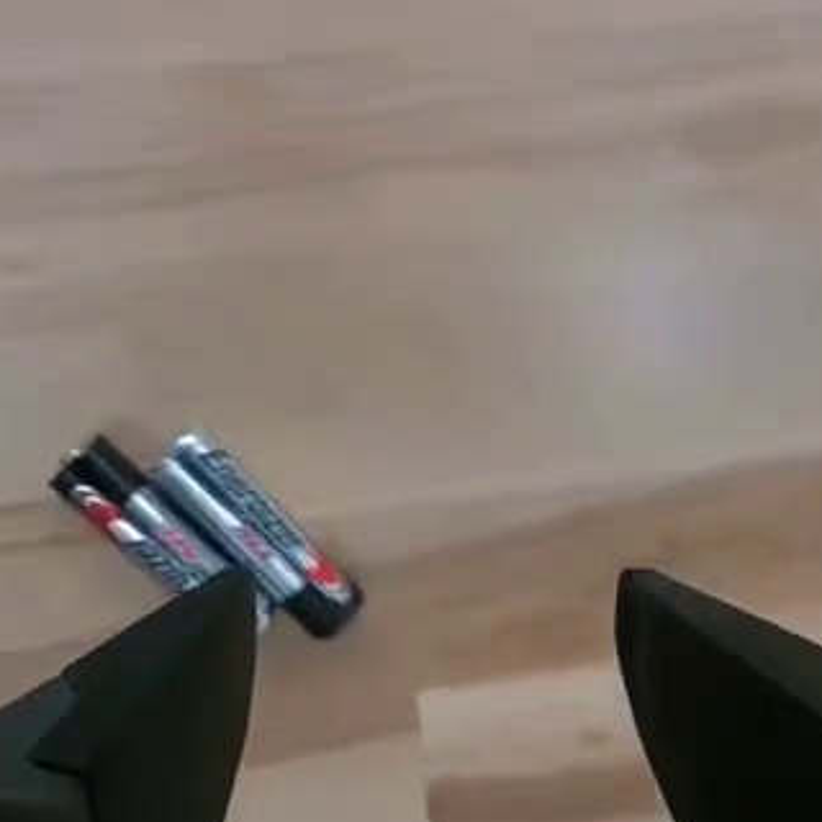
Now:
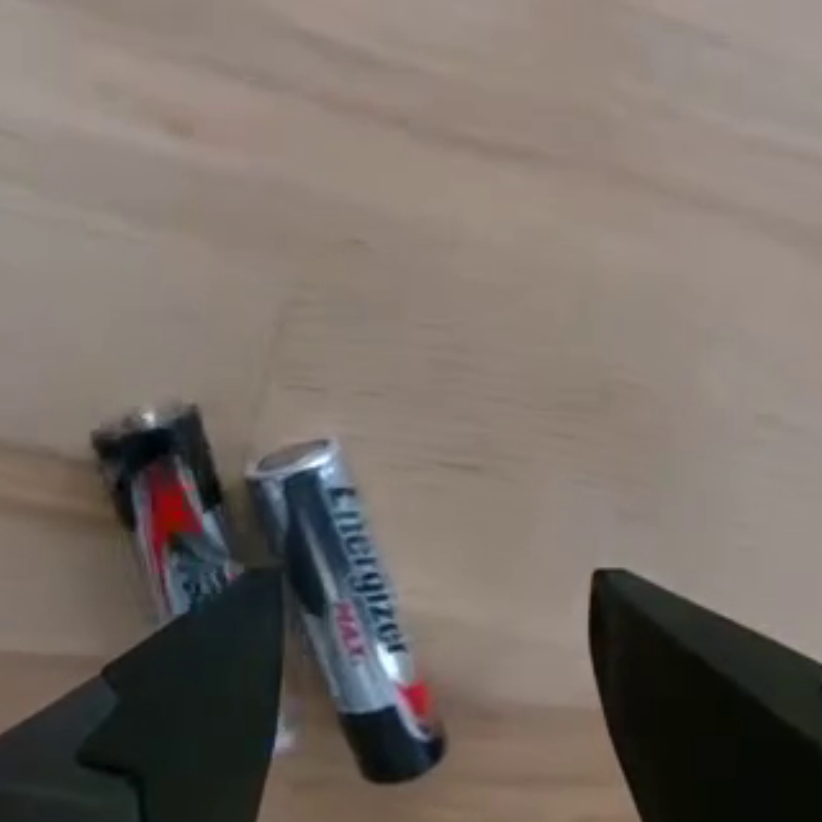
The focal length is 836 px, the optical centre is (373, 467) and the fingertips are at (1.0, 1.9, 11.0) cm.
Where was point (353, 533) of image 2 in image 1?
[229, 477]
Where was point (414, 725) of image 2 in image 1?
[332, 591]
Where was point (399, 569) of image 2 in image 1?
[285, 491]
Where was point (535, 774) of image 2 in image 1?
[448, 597]
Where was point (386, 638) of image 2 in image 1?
[283, 539]
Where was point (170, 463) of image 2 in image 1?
[98, 477]
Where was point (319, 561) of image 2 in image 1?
[214, 503]
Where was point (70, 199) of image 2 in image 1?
out of view
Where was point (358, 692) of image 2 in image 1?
[280, 581]
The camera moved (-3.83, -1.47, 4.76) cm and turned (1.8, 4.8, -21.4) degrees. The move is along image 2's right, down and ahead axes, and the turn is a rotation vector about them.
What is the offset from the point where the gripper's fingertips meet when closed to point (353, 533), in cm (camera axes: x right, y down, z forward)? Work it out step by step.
Same point in image 1: (229, 477)
Lens distortion: small
Corrected for the turn = (229, 477) rotated by (-1.8, -4.8, 21.4) degrees = (159, 436)
Disparity in x = 159 - 353 = -194 px
Pixels from centre = 159 - 373 = -214 px
Depth = (focal length × move right - pixels from centre × move ahead) / disparity = (836 × (-3.83) - (-214) × 4.76) / (-194) = (-3201.88 - (-1018.64)) / (-194) = -2183.24 / (-194) = 11.3 cm
Right of the camera = (x - centre x) × depth / focal length = (353 - 373) × 11.3 / 836 = -0.3 cm
Down from the camera = (y - centre y) × depth / focal length = (533 - 467) × 11.3 / 836 = 0.9 cm
Offset = (right, down, depth) - fingertips = (-0.3, 0.9, 11.3) - (1.0, 1.9, 11.0) = (-1.3, -1.0, 0.3) cm
Between the fingers? maybe
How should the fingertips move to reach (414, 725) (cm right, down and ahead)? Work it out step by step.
Same point in image 1: (332, 591)
Lens distortion: small
Corrected for the turn = (332, 591) rotated by (-1.8, -4.8, 21.4) degrees = (214, 582)
Disparity in x = 214 - 414 = -200 px
Pixels from centre = 214 - 373 = -159 px
Depth = (focal length × move right - pixels from centre × move ahead) / disparity = (836 × (-3.83) - (-159) × 4.76) / (-200) = (-3201.88 - (-756.84)) / (-200) = -2445.04 / (-200) = 12.2 cm
Right of the camera = (x - centre x) × depth / focal length = (414 - 373) × 12.2 / 836 = 0.6 cm
Down from the camera = (y - centre y) × depth / focal length = (725 - 467) × 12.2 / 836 = 3.8 cm
Offset = (right, down, depth) - fingertips = (0.6, 3.8, 12.2) - (1.0, 1.9, 11.0) = (-0.4, 1.9, 1.2) cm
Between the fingers? no
